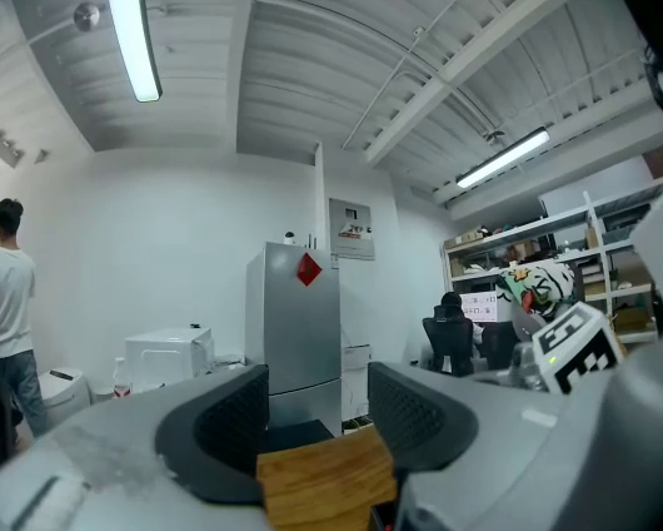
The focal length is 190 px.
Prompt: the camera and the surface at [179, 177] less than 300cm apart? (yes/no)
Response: yes

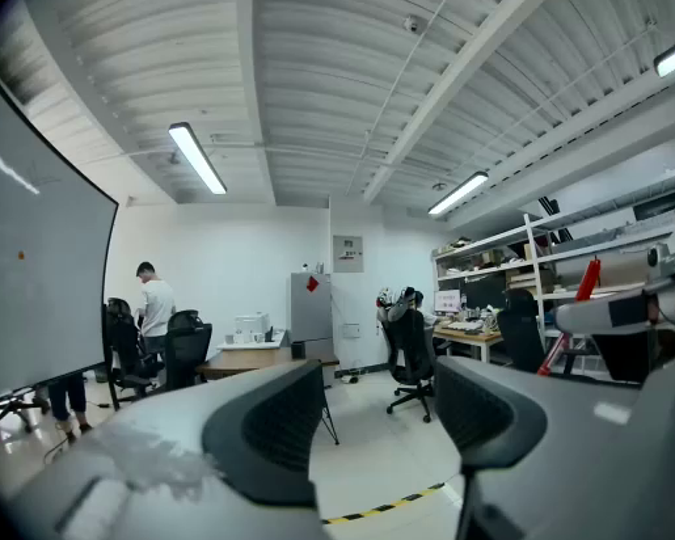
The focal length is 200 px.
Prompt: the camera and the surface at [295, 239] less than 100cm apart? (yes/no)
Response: no

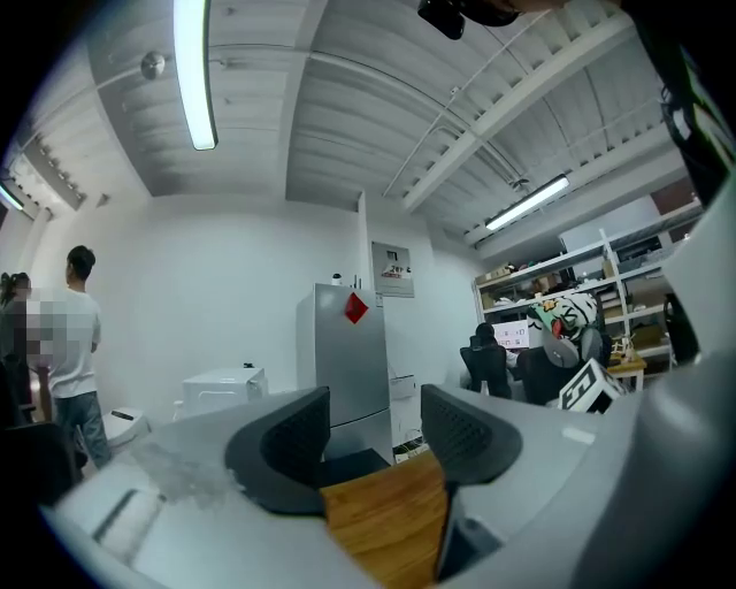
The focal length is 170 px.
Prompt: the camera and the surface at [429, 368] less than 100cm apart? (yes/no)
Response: no

